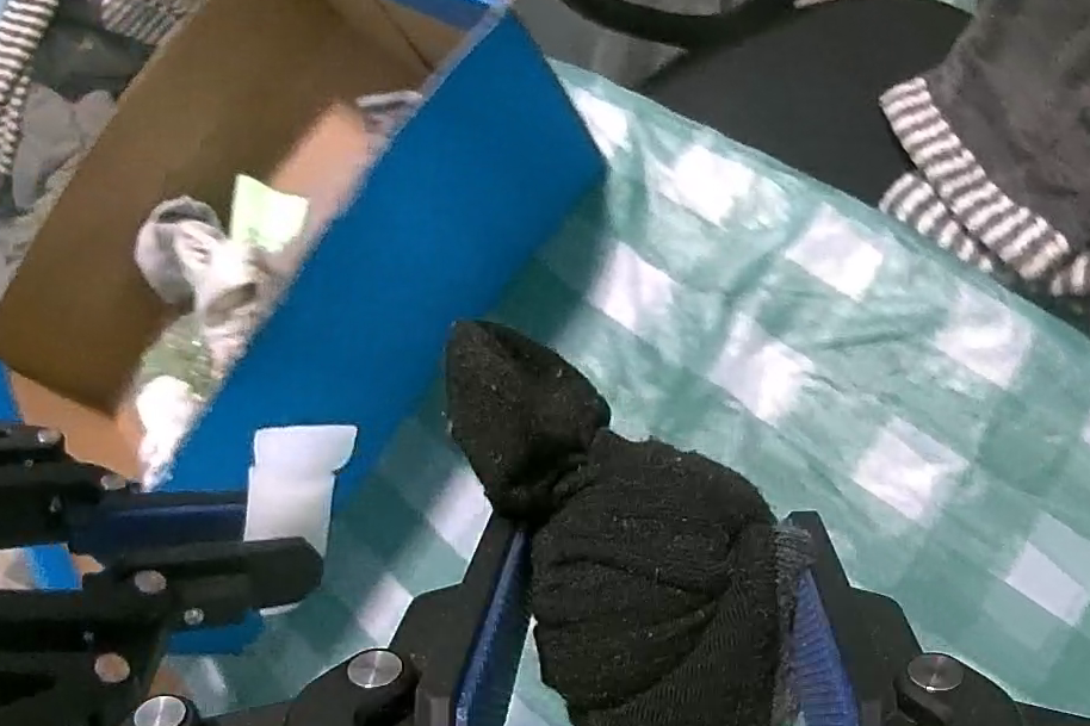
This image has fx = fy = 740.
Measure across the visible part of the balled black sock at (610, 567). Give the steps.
True span ≈ 3.8 cm
Opposite edges: (532, 618), (746, 479)
Apparent span = √((746 - 532)² + (618 - 479)²) = 255 px
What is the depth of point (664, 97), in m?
0.612
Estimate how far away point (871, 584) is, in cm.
24.8
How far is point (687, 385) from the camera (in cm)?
29.1
